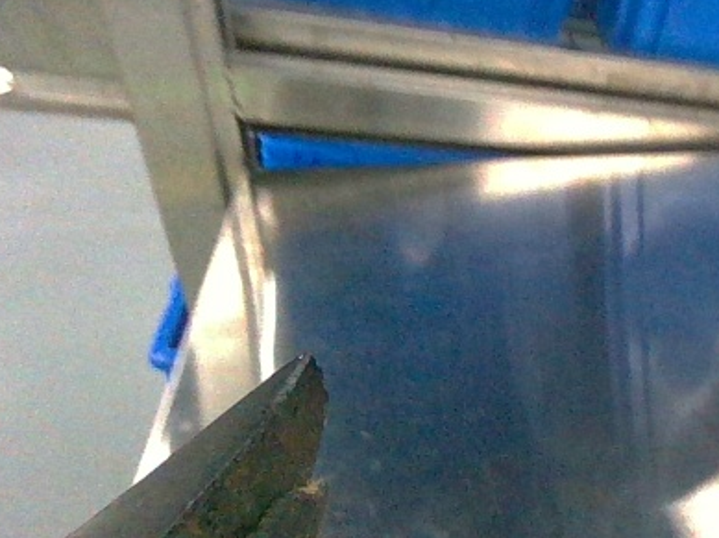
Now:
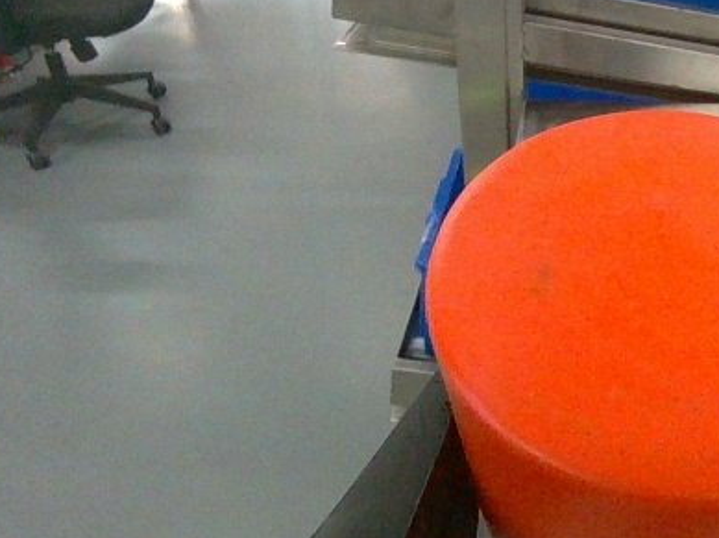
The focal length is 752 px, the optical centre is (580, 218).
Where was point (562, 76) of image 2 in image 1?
[304, 134]
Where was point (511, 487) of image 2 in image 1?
on the gripper
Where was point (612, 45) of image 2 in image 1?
[362, 90]
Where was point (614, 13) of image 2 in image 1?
[365, 44]
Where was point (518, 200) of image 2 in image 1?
moved
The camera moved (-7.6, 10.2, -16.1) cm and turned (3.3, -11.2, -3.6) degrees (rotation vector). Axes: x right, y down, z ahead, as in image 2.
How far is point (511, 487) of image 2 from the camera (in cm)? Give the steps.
In image 1: it moves with the camera, so can't triangulate
Estimated depth ≈ 6.8 cm
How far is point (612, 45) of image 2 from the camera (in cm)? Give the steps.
In image 1: (362, 90)
Lens distortion: small
Without the rotation = (362, 90) rotated by (-3.3, 11.2, 3.6) degrees = (522, 130)
Disparity in x = 522 − 612 = -90 px
Pixels from centre = 522 − 580 = -58 px
Depth = (focal length × move right − pixels from centre × move ahead) / disparity = (752 × (-7.6) − (-58) × (-16.1)) / (-90) = (-5715.2 − 933.8) / (-90) = -6649 / (-90) = 73.9 cm
